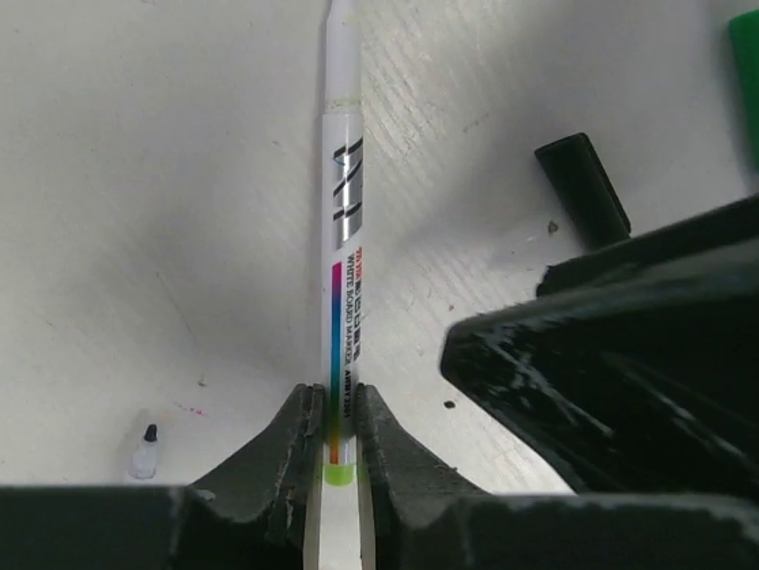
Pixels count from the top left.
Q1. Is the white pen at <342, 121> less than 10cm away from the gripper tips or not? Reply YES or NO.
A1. YES

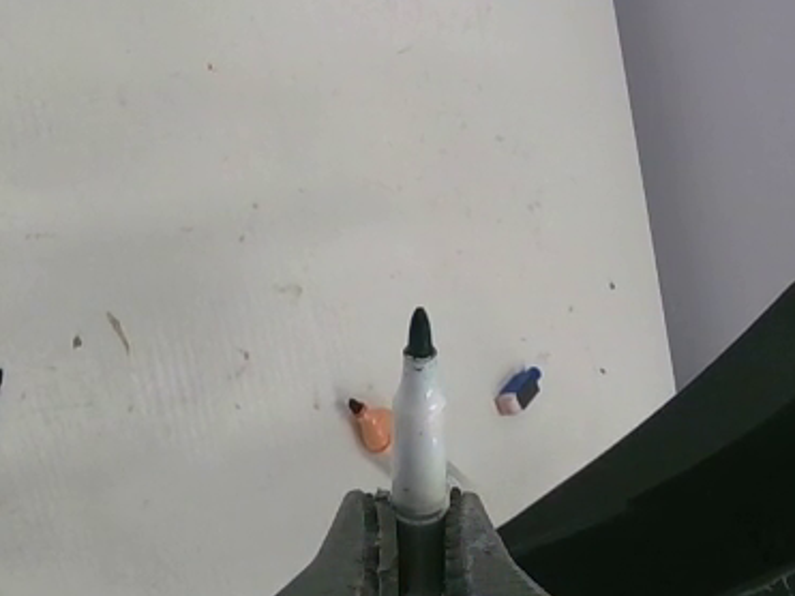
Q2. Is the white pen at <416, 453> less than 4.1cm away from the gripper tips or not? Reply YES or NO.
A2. YES

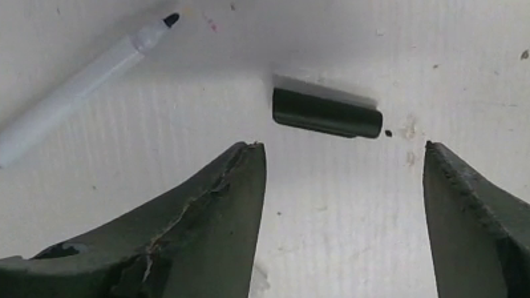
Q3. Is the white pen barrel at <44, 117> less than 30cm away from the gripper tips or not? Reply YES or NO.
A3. YES

